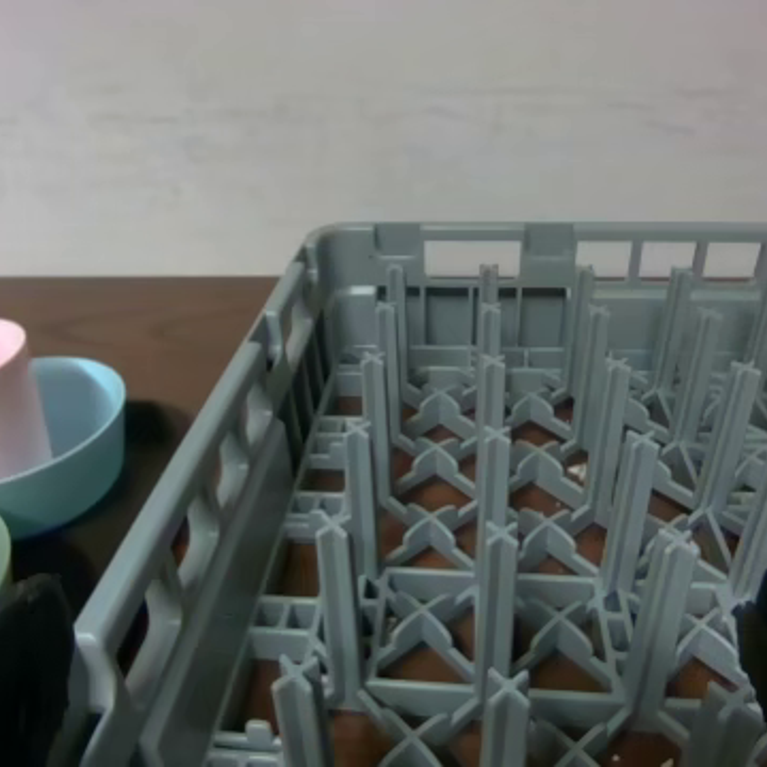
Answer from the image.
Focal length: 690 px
> To slip past the small light-blue bowl at (45, 497) without contact, should the gripper travel along the left or right part of the frame?
right
> Which way should the camera pan to bring the small light-blue bowl at (45, 497) to the middle of the frame: right or left?
left
